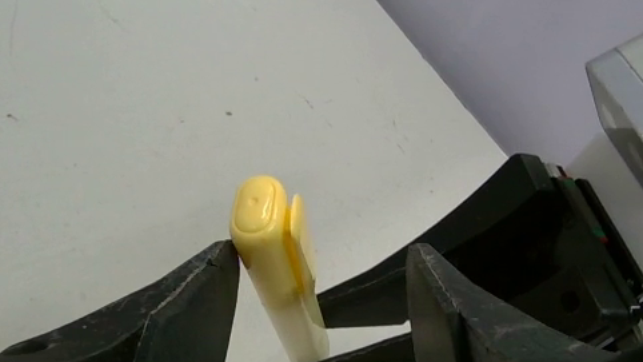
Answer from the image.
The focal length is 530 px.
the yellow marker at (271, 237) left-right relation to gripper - left
